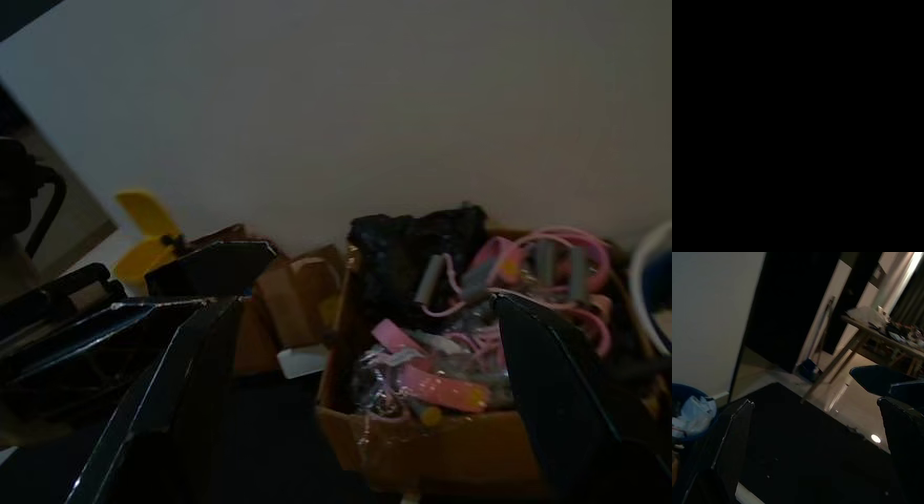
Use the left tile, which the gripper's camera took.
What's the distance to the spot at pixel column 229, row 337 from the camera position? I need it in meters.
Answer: That's 0.096 m.
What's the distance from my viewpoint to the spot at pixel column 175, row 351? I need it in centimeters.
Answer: Its depth is about 7.9 cm.
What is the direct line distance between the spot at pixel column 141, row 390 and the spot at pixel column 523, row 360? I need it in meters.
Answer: Approximately 0.078 m.
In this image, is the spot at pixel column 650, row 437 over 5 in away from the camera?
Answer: No
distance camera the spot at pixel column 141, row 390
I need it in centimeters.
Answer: Its depth is about 7.2 cm.
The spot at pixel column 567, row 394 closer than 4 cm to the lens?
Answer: No
